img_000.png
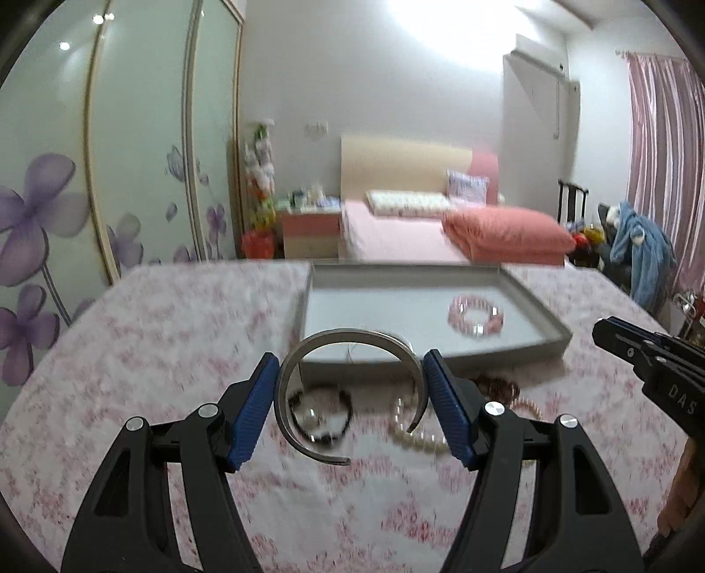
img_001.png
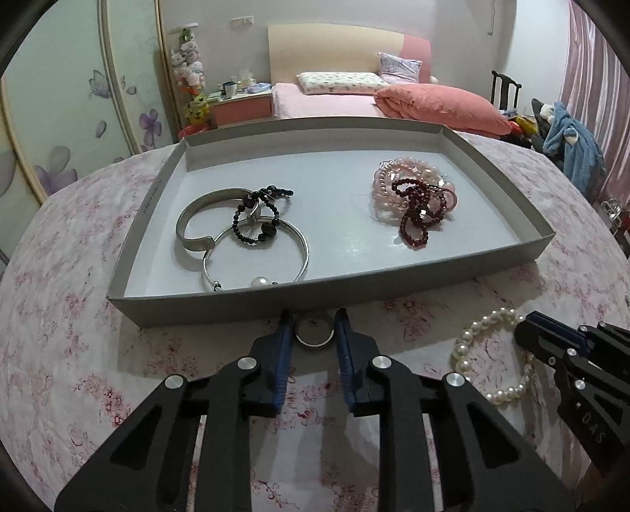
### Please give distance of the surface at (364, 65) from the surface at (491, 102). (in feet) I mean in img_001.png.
4.4

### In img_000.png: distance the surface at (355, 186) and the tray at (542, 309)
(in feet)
6.8

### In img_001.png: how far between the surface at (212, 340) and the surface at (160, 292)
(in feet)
0.2

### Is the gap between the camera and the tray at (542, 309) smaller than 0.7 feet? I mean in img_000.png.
no

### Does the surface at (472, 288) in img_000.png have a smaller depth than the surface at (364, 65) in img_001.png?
yes

